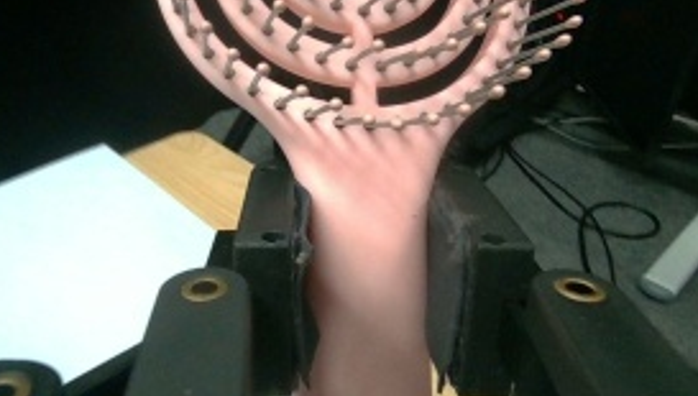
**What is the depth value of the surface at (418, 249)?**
about 9.4 cm

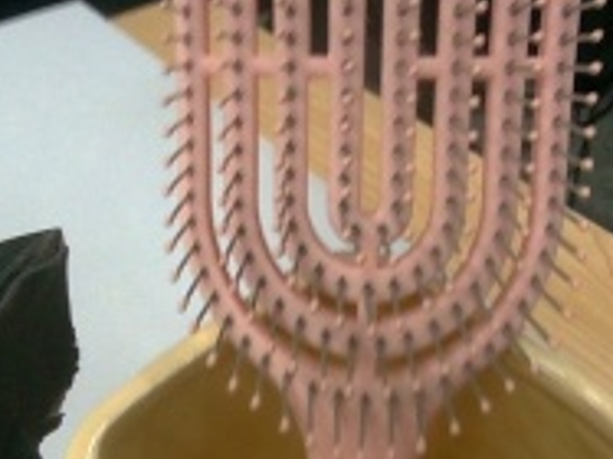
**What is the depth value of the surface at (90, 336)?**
about 27.8 cm

